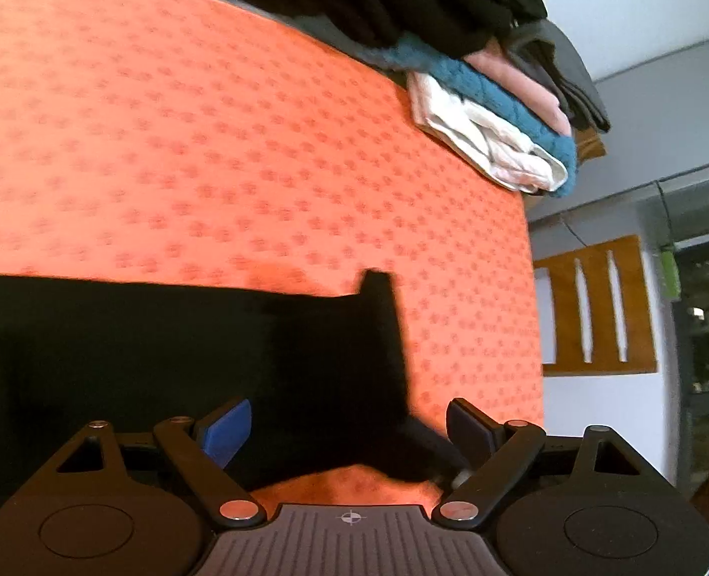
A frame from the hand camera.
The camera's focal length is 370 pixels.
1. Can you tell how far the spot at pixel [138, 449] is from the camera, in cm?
7.6 cm
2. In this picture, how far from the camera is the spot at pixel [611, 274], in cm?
98.1 cm
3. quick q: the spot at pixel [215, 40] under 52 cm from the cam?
Yes
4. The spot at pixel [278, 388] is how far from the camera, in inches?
9.2 in
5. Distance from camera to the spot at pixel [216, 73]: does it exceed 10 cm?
Yes
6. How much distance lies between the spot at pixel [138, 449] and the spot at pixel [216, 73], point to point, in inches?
11.6 in
